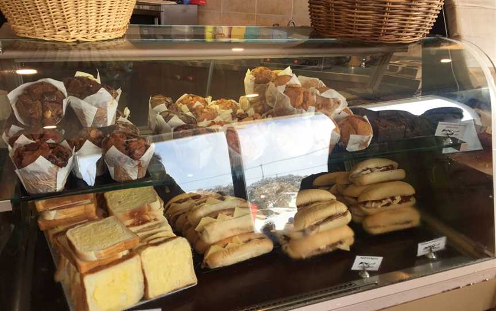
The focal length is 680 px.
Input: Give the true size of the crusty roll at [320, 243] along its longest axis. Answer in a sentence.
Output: Measured end to end, the crusty roll at [320, 243] is approximately 14.9 centimetres.
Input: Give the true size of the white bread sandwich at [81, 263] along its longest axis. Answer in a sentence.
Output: Measured end to end, the white bread sandwich at [81, 263] is approximately 12.2 centimetres.
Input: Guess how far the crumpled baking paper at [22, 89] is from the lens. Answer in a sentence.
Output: The range from the camera to the crumpled baking paper at [22, 89] is 112.1 centimetres.
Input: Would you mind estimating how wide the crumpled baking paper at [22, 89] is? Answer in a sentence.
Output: The breadth of the crumpled baking paper at [22, 89] is about 9.3 centimetres.
